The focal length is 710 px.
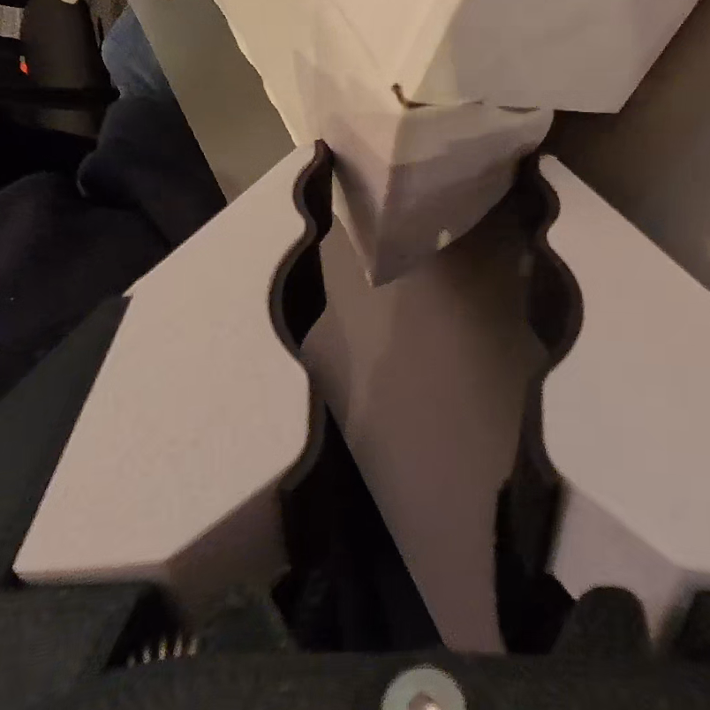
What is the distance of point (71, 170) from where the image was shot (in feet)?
1.781

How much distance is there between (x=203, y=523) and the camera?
72 mm

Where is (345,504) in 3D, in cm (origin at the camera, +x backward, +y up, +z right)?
(-26.9, -4.9, -0.1)

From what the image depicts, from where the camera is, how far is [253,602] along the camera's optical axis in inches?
2.59

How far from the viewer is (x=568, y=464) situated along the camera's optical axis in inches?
2.88

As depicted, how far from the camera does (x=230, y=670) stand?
0.058 m

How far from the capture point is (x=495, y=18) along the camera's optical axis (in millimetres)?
90

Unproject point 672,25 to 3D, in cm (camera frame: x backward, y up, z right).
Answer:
(-10.6, 5.5, 5.3)

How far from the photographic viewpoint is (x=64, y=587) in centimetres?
6.9

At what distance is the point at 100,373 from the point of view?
0.287ft

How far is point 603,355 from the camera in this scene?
3.30 inches
